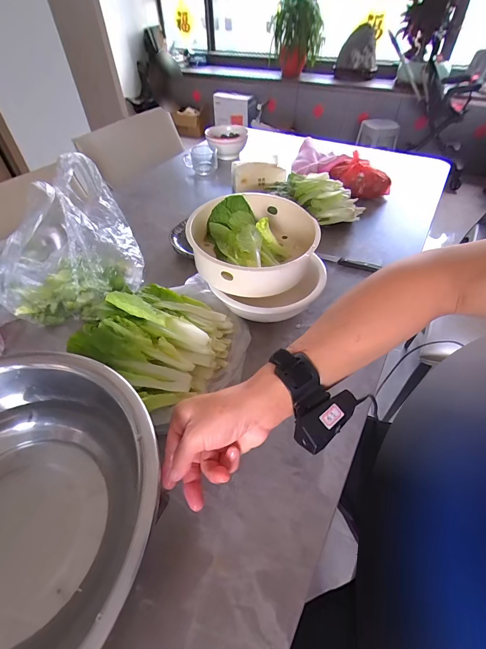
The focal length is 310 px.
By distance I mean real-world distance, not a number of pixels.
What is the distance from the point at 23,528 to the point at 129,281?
0.377 metres

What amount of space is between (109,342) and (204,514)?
23.9 cm

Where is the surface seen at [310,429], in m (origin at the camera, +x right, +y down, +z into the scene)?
(0.064, 0.099, 0.300)

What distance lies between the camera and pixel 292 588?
302mm

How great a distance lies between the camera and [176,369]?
0.419m

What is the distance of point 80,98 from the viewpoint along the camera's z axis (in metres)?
1.683

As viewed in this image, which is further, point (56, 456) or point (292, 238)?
point (292, 238)

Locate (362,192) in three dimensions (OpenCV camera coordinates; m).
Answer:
(0.316, -0.351, 0.836)

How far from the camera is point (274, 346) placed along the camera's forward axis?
1.670 ft

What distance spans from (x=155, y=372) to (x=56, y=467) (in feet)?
0.505

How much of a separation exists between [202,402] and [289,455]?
144 millimetres

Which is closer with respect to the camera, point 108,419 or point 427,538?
point 108,419

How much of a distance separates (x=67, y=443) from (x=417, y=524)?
0.720 m

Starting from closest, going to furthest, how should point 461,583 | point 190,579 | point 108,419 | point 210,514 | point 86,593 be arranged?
1. point 86,593
2. point 190,579
3. point 210,514
4. point 108,419
5. point 461,583

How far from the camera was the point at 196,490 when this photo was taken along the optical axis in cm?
33.1

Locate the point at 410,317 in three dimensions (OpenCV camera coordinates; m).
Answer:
(0.177, -0.007, 0.334)

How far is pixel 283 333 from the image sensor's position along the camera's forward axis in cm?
52.0

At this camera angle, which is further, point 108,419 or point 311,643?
point 311,643

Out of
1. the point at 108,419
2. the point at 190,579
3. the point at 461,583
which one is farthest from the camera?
the point at 461,583

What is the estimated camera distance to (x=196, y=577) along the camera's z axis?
0.309 m

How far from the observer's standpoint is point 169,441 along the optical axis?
35.2 centimetres

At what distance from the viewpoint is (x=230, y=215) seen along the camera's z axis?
1.863 ft

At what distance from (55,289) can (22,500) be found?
321mm
